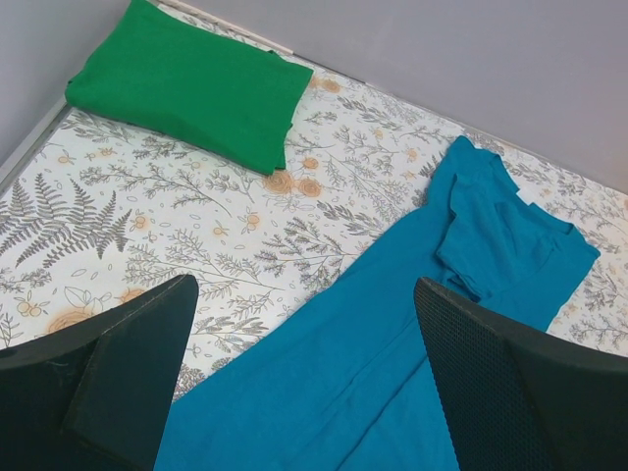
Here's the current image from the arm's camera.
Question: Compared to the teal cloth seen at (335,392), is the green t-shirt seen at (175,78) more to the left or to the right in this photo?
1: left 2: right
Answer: 1: left

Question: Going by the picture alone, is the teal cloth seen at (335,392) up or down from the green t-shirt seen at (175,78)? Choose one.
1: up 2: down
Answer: 2: down

